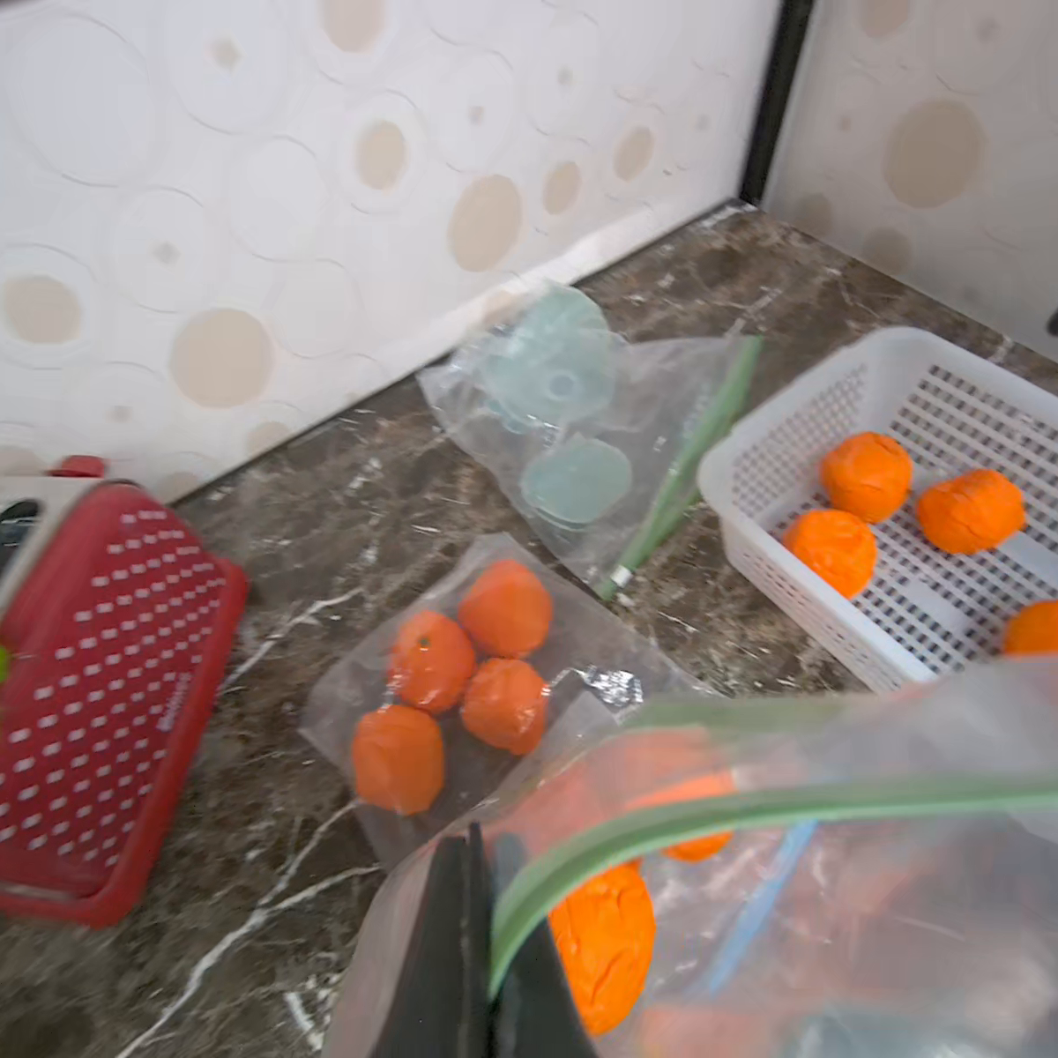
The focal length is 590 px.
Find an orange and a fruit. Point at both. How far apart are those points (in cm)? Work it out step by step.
Orange: at (505, 607), depth ≈ 45.8 cm
Fruit: at (505, 707), depth ≈ 42.9 cm
Offset in the image plane ≈ 6.4 cm
Depth offset = 45.8 - 42.9 = 2.9 cm
Distance = sqrt(offset in the image plane^2 + depth offset^2) = sqrt(6.4^2 + 2.9^2) = 7.0 cm
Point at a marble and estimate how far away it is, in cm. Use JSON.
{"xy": [346, 519], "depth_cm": 60.8}
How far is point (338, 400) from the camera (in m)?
0.728
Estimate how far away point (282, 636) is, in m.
0.543
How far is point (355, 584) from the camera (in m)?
0.564
